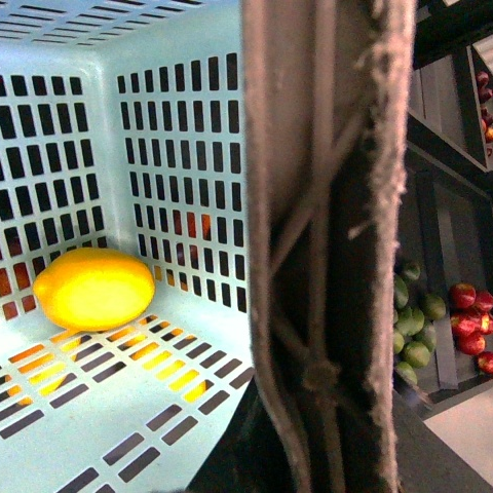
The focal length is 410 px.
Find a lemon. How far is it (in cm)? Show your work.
Pixel: (93, 291)
Edges: (32, 289), (155, 289)
Size in the image = 155 - 32 = 123 px
Actual size ≈ 8.4 cm
Depth = focal length × actual size / size in the image = 410 × 8.4 / 123 = 28.0 cm
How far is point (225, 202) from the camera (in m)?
0.276
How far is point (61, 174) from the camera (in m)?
0.301
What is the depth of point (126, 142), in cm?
32.4
